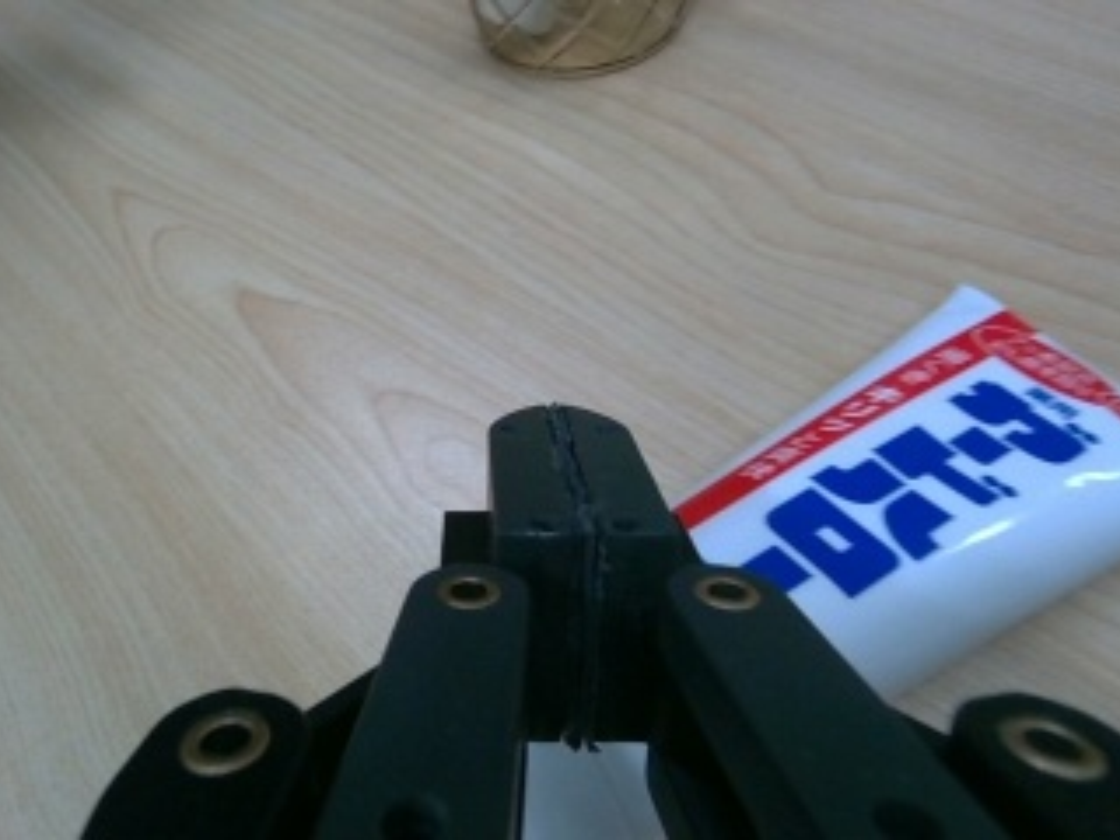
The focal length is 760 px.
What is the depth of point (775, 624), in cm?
6.7
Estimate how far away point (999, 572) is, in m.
0.114
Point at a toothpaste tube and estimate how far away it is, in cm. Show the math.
Location: (978, 474)
Opposite edges: (862, 373), (1041, 607)
Size in pixels = sqrt((1041 - 862)^2 + (607 - 373)^2) = 295 px
Physical size: about 4.7 cm
Depth = focal length * physical size / size in pixels = 760 * 4.7 / 295 = 12.1 cm
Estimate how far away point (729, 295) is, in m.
0.182
